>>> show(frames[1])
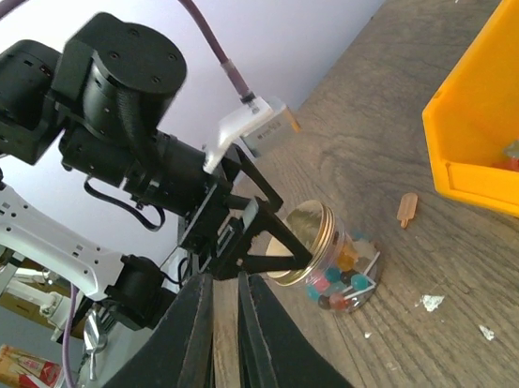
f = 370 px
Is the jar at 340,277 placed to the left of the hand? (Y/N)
N

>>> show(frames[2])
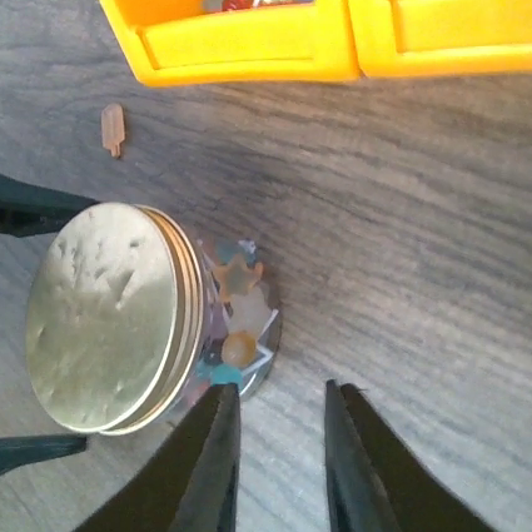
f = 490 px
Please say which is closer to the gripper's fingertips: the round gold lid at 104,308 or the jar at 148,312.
jar

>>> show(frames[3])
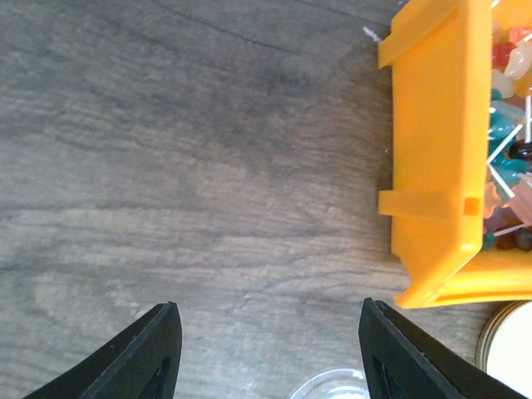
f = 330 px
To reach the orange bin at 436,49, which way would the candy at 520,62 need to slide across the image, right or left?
left

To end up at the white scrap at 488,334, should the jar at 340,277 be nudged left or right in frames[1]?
right

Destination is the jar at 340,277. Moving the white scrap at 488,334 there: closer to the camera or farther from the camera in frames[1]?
farther

